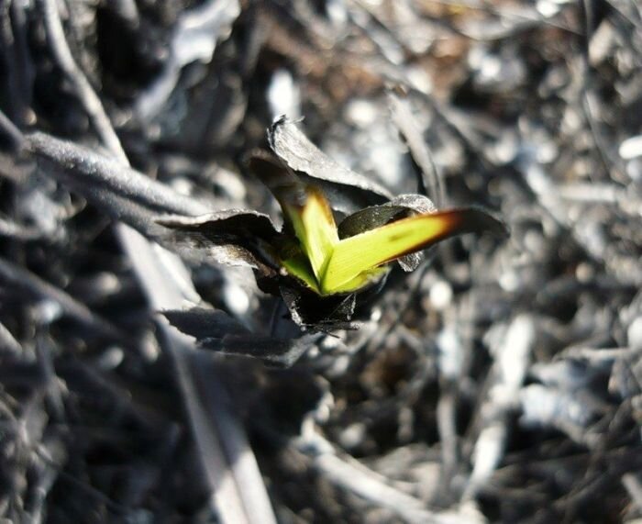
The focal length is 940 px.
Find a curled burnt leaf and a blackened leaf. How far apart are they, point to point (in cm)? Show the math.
Curled burnt leaf: at (237, 337), depth: about 15.0 cm
Blackened leaf: at (323, 169), depth: about 14.5 cm
Difference across the image: about 3.0 cm
Depth difference = 15.0 - 14.5 = 0.5 cm
Straight-line distance = sqrt(difference across the image^2 + depth difference^2) = sqrt(3.0^2 + 0.5^2) = 3.0 cm
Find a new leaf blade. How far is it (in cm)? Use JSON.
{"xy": [400, 241], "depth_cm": 12.1}
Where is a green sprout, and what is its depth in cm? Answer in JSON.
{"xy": [363, 247], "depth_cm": 12.3}
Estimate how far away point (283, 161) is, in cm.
13.8
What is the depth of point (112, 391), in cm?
19.9
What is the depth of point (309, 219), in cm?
12.9
